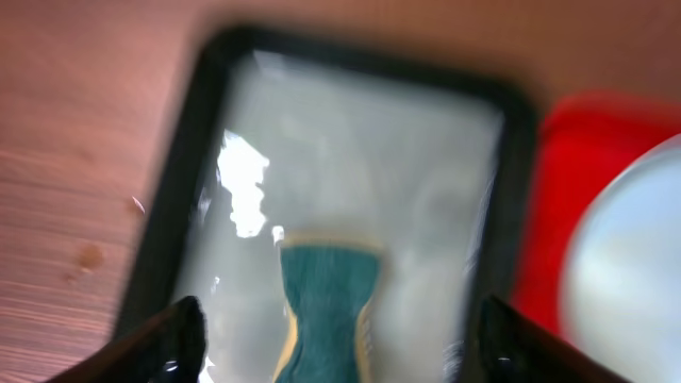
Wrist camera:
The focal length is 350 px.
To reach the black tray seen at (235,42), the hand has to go left.
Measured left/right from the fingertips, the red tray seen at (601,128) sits 15.7 centimeters to the right.
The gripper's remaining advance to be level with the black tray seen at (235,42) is 14.9 centimeters.
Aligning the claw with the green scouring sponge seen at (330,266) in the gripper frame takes 0.5 centimeters to the left and 4.1 centimeters down.
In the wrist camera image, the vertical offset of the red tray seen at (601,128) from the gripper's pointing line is 1.7 centimeters up.
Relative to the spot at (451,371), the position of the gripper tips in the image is higher.
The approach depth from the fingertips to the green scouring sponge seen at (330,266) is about 7.4 centimeters.
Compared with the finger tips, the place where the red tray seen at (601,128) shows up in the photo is higher.
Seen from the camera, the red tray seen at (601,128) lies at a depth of 20.5 centimeters.
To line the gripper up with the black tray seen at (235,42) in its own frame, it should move 6.2 centimeters to the left and 6.3 centimeters up.
